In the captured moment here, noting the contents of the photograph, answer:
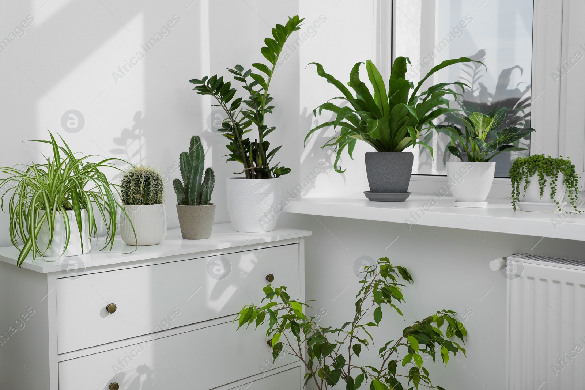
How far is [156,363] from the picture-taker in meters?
1.32

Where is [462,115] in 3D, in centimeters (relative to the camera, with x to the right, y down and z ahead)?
(63, -29, 169)

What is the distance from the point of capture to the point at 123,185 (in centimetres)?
137

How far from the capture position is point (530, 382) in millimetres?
1170

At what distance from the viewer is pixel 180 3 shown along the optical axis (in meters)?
1.74

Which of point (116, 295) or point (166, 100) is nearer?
point (116, 295)

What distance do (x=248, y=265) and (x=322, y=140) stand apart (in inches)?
23.4

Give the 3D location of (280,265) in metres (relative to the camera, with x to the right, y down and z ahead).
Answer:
(-0.04, 0.25, 1.61)

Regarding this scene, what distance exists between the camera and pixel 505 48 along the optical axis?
5.16 feet

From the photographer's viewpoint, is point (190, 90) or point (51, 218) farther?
point (190, 90)

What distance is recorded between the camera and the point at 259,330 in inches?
61.1

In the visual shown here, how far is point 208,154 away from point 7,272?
80 cm

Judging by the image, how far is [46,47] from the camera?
4.74 feet

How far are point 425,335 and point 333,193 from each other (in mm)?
717

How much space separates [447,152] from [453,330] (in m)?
0.70

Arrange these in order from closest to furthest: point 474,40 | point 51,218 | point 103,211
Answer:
point 51,218
point 103,211
point 474,40

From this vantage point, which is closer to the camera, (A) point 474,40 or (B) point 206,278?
(B) point 206,278

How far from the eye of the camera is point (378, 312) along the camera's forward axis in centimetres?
138

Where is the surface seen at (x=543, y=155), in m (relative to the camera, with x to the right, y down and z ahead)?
(0.65, -0.10, 1.19)

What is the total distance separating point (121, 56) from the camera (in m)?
1.60

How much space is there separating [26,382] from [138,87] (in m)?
0.99

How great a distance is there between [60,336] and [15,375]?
32cm

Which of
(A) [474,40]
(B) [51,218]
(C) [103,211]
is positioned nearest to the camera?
(B) [51,218]
